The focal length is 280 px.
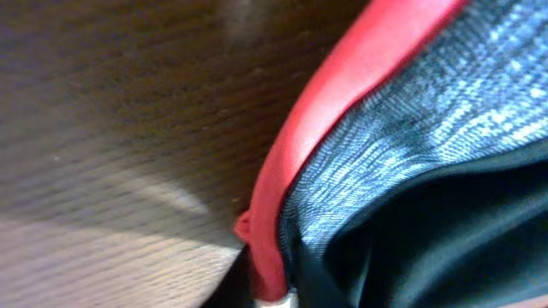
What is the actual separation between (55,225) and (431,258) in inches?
4.84

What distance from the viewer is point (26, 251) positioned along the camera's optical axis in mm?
74

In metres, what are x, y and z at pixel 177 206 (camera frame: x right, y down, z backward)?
(-0.028, 0.015, -0.079)

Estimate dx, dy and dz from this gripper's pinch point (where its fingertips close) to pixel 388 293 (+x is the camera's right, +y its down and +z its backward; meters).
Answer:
(0.046, 0.022, -0.015)

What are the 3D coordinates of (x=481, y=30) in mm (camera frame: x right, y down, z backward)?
(47, -28, -63)

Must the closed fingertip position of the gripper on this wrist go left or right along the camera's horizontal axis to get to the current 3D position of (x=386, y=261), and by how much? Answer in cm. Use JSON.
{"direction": "right", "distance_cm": 4.3}

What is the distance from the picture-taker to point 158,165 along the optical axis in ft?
0.228

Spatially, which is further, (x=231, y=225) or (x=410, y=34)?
(x=231, y=225)

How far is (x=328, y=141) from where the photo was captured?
0.234ft

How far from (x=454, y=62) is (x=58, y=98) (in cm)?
8.7

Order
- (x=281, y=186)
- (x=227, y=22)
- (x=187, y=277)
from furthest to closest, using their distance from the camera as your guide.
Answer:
(x=187, y=277)
(x=281, y=186)
(x=227, y=22)

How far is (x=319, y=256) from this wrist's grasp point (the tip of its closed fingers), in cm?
1.8

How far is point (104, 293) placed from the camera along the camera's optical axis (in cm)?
9.3

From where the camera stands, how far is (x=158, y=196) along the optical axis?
0.075 m

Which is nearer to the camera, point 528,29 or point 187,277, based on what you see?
point 528,29

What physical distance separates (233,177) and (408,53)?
5.3 centimetres

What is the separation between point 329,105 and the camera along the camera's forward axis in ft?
0.216

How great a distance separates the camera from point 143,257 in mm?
87

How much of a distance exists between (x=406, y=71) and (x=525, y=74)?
0.034 m

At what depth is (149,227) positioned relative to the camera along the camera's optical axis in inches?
3.17

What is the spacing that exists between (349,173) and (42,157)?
0.247 feet

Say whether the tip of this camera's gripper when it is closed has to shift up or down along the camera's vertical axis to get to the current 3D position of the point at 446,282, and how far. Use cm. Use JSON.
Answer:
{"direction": "down", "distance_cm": 2.3}

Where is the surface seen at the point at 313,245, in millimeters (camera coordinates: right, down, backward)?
(13, 32, -96)

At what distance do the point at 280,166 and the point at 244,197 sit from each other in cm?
1.8

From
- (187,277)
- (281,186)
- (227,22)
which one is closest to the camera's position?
(227,22)

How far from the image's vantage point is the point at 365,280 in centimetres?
10.7

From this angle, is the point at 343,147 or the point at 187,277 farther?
the point at 187,277
